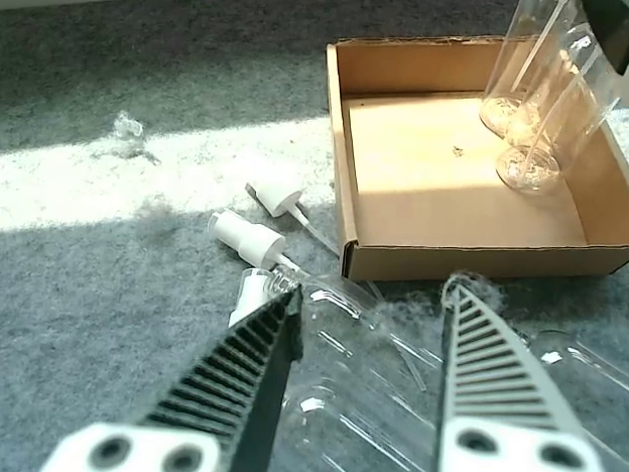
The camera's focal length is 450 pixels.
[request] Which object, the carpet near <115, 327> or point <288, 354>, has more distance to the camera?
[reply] the carpet near <115, 327>
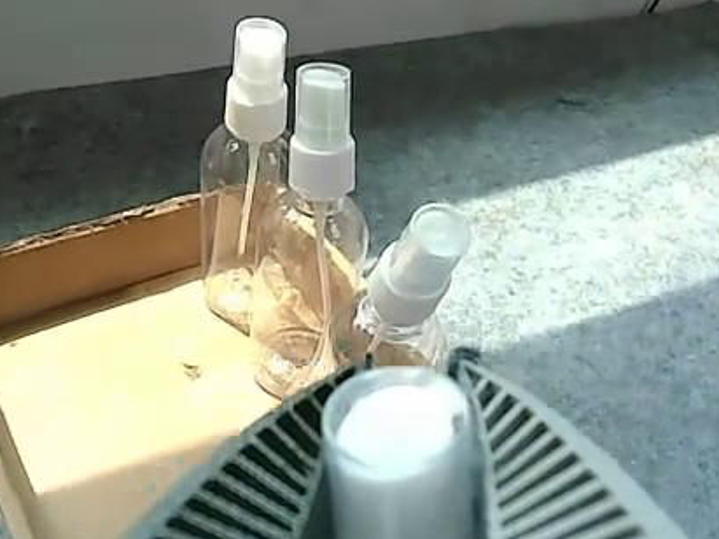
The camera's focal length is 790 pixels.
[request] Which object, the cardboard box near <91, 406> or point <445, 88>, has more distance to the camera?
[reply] point <445, 88>
